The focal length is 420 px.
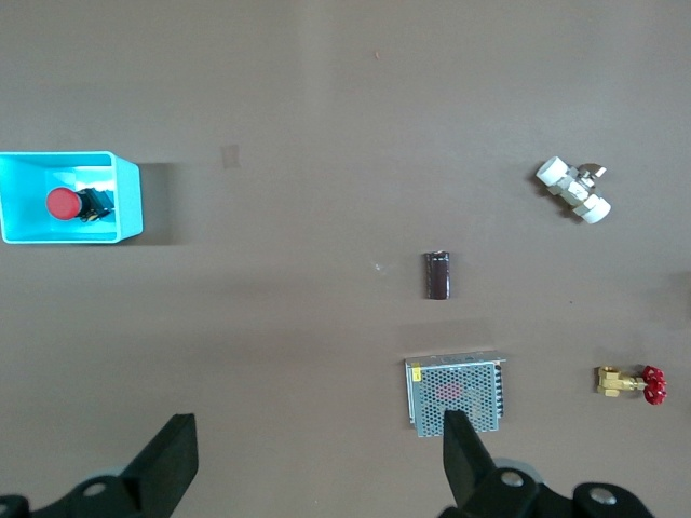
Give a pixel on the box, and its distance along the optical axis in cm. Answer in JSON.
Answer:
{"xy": [127, 199], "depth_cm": 52.2}

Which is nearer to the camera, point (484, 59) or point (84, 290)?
point (484, 59)

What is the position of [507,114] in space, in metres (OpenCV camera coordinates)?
(0.207, -0.194, 0.541)

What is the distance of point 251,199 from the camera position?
561mm

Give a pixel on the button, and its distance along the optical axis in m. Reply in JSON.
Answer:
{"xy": [62, 203], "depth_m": 0.486}

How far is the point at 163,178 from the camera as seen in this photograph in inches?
22.03

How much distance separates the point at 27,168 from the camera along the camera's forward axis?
52.9 cm

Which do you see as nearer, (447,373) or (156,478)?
(156,478)

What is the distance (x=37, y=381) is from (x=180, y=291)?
0.831ft

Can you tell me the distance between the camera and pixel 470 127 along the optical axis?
0.544m

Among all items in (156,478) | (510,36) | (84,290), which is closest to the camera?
(156,478)

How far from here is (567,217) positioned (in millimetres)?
556

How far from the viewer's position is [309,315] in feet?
1.901

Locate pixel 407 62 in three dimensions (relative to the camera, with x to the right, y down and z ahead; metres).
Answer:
(0.075, -0.259, 0.535)

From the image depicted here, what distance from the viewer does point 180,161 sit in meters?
0.556

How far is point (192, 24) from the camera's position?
53.4 centimetres

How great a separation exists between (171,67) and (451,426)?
57.4 centimetres

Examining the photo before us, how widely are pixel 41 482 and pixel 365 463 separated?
48.1 cm

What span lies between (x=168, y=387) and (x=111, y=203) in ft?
0.882
